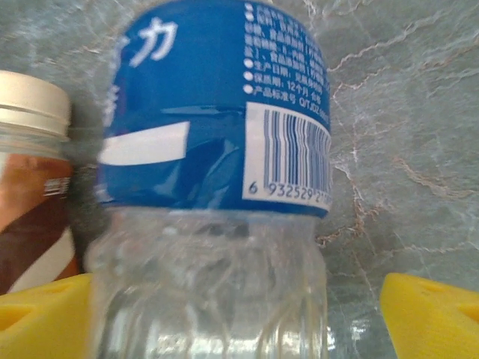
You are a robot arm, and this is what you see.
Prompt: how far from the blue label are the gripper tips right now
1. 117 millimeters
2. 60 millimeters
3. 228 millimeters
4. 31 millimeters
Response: 2

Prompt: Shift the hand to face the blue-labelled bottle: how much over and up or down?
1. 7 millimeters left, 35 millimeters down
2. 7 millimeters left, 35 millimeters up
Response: 2

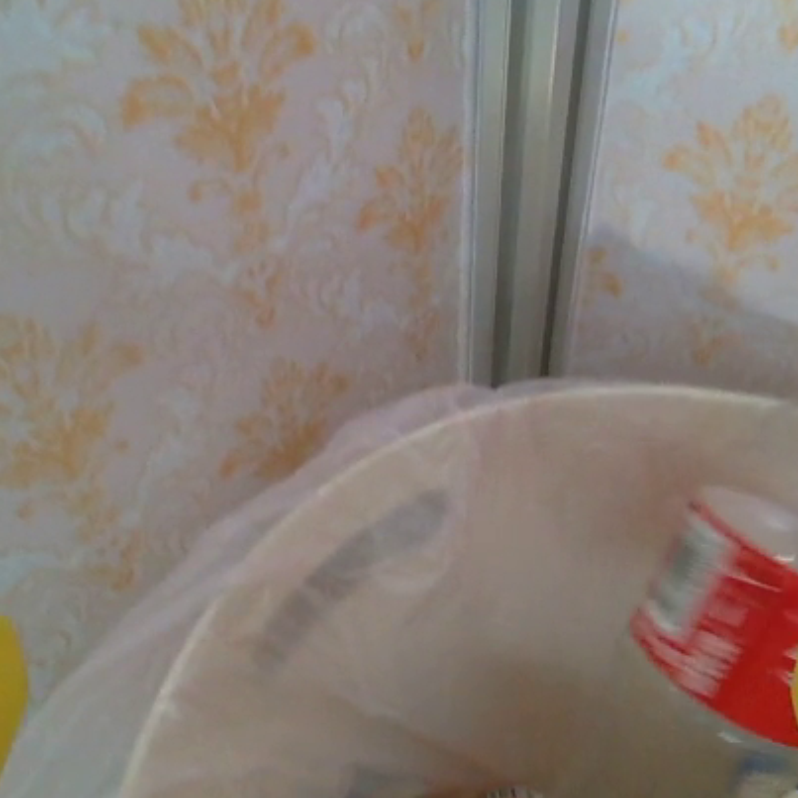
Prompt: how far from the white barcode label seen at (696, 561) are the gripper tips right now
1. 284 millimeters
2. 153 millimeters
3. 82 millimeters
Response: 2

